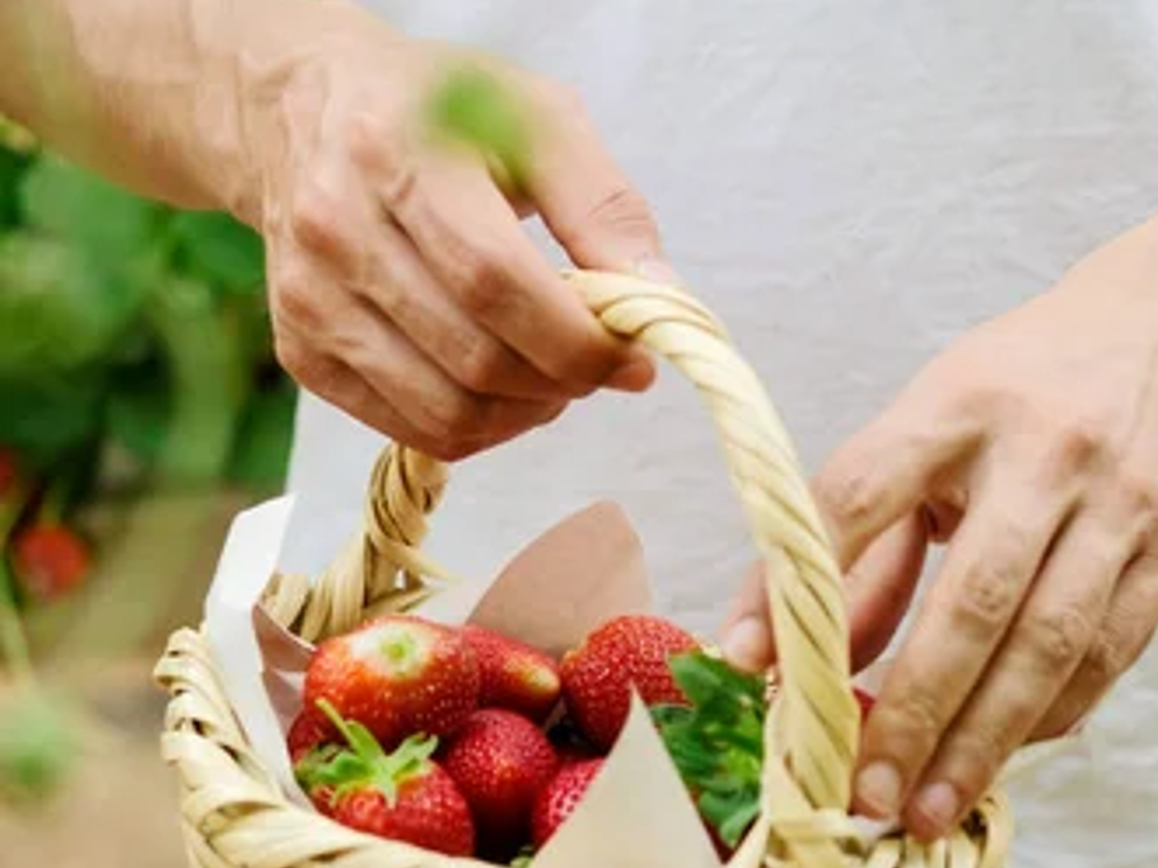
Q1. What's the range from the camera to the basket handle near (760, 491)?
A1. ~96.8 centimeters

Q2. What's the range from the camera to the spot at pixel (1002, 712)?
A2. ~103.1 centimeters

Q3. What's the range from the camera to the red ripe strawberry near (397, 677)?
A3. ~117.4 centimeters

Q4. What's the range from the camera to the spot at pixel (792, 43)?
A4. ~124.1 centimeters

